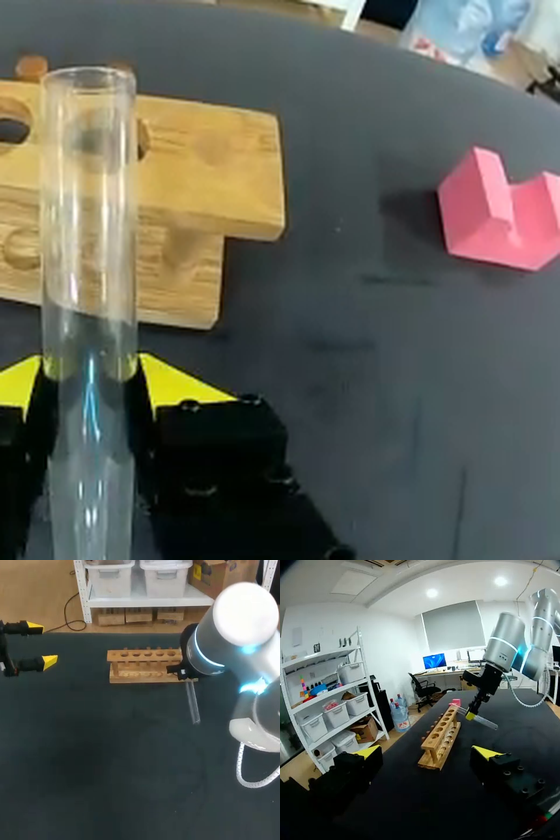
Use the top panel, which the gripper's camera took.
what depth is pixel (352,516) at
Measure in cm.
17.4 centimetres
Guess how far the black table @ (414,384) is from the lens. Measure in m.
0.204 metres
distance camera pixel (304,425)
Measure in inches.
7.1 inches
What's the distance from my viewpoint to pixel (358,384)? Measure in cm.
19.4 centimetres
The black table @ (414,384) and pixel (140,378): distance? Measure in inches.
5.6 inches
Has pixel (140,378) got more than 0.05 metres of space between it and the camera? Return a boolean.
True
